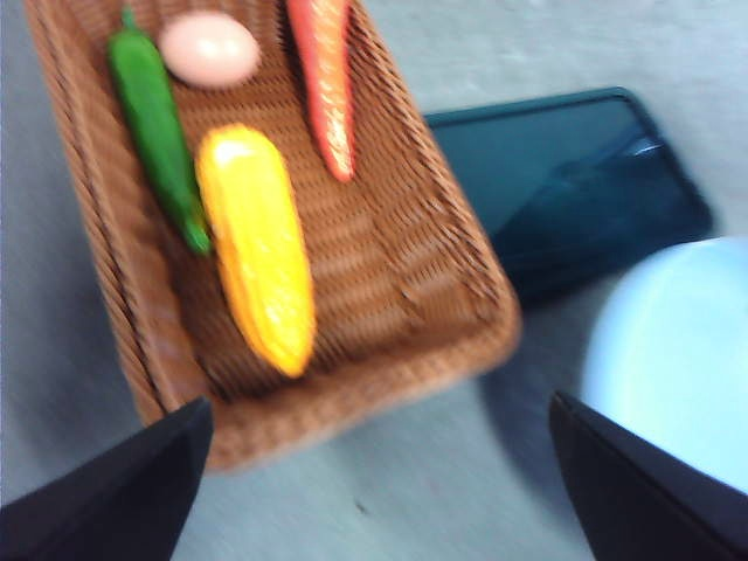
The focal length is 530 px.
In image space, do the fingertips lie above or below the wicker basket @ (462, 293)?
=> below
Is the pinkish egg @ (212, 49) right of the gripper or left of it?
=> left
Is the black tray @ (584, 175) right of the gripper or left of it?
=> right
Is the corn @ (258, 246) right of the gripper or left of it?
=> left
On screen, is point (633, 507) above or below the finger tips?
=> below
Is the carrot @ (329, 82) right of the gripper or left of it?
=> left
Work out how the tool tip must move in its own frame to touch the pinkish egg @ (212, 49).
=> left: 10.9 cm, up: 9.0 cm, forward: 26.1 cm
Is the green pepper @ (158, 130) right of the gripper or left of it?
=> left
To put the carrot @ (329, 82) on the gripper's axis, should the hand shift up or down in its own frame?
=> up
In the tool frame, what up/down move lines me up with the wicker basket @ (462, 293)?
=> down: 4.5 cm
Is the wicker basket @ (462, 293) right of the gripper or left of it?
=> right
